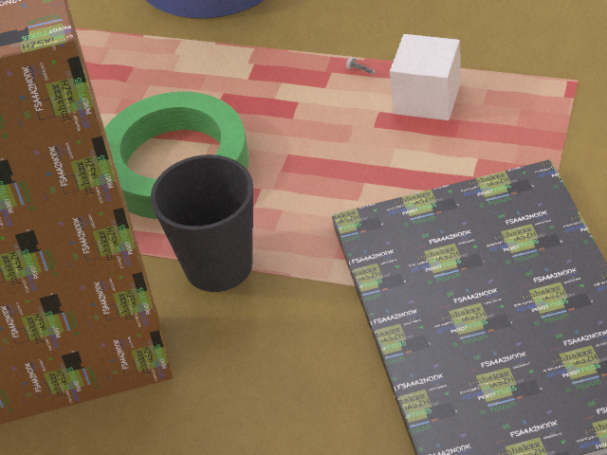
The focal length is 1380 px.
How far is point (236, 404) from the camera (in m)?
0.888
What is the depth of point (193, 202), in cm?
95.4
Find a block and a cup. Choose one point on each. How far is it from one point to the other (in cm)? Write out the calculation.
Block: pixel (426, 77), depth ≈ 101.6 cm
Cup: pixel (205, 203), depth ≈ 95.8 cm
Offset in the image plane ≈ 18.4 cm
Depth offset = 101.6 - 95.8 = 5.8 cm
Total distance = √(offset in the image plane² + depth offset²) = √(18.4² + 5.8²) = 19.3 cm
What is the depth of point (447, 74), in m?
1.013
